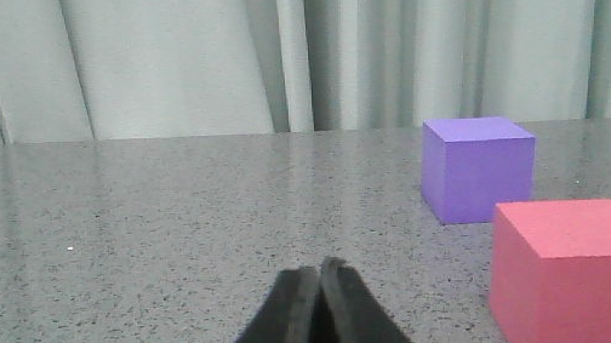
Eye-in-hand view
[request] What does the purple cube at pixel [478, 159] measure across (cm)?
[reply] 8.0 cm
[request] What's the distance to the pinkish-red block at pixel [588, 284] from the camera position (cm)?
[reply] 23.6 cm
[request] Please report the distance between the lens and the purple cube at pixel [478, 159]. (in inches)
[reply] 15.5 in
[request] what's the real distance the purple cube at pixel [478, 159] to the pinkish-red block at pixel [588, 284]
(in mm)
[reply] 166 mm
